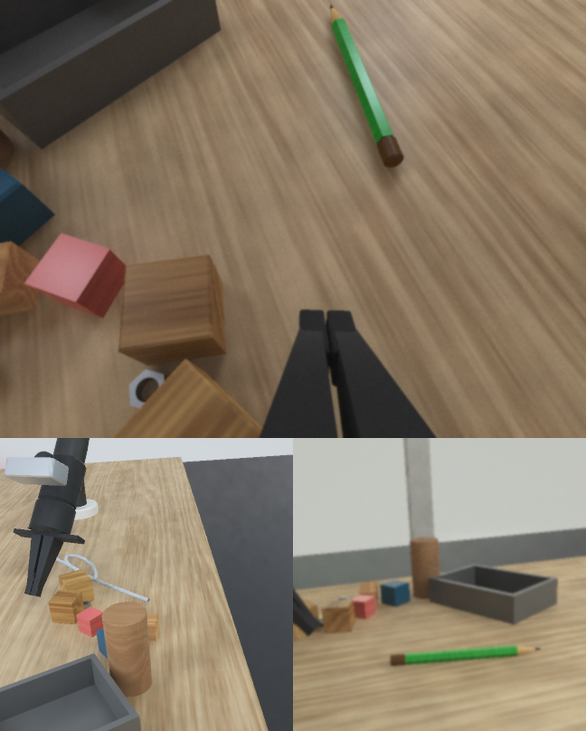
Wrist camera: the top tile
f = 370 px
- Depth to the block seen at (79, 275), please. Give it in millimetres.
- About 144 mm.
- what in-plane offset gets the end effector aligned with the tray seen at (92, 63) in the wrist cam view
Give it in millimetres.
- Left by 122 mm; up by 109 mm.
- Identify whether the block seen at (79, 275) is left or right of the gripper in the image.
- Left.
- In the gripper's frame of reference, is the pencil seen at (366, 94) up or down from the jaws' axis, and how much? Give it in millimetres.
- Up by 94 mm.
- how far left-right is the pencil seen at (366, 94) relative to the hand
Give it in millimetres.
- Right by 28 mm.
